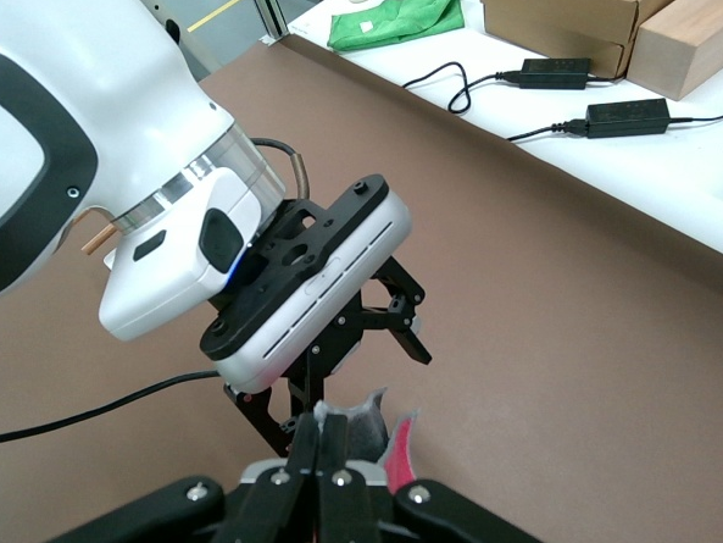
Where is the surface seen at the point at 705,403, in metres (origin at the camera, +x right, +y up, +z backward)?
(0.362, -0.139, -0.496)

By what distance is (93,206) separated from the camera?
23.1 cm

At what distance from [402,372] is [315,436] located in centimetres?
45.8

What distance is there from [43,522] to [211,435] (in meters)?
0.239

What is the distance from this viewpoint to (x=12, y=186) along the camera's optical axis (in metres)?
0.218

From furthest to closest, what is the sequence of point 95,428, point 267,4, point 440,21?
point 267,4 → point 440,21 → point 95,428

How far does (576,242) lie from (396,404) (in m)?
0.324

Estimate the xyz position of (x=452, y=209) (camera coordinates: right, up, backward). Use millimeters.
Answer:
(138, 94, -717)

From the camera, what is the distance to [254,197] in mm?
247

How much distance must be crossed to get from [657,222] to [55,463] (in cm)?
87.7

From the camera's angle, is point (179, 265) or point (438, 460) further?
point (438, 460)

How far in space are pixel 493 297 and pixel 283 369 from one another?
0.440 m

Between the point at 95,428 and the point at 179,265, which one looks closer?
the point at 179,265

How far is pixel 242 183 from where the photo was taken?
24.1cm

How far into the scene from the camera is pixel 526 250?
0.648 meters

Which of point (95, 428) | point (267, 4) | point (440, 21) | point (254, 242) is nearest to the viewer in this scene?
point (254, 242)

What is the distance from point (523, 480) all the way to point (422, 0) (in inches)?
37.45

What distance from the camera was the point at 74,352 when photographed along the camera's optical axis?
738 mm

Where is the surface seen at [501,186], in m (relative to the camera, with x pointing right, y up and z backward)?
(0.214, 0.130, -0.721)

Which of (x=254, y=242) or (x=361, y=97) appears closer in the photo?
(x=254, y=242)

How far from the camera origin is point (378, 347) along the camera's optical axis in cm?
62.0

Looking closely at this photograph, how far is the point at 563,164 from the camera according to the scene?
721 millimetres

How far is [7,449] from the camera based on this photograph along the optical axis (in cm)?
66.8
